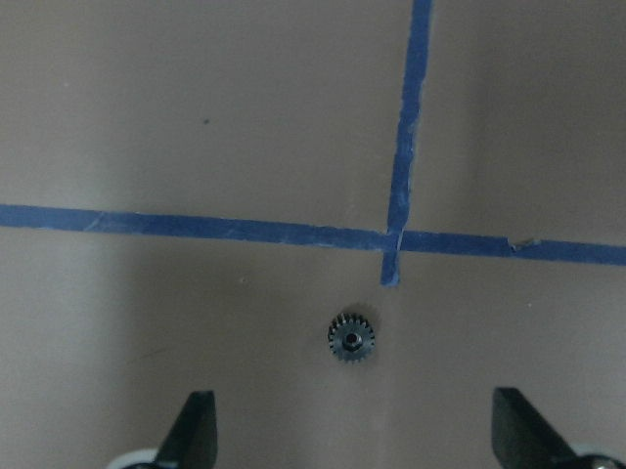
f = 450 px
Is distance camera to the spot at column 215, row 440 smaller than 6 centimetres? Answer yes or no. No
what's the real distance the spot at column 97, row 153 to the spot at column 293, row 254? Around 9.6 centimetres
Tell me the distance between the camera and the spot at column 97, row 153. Around 19.5 centimetres
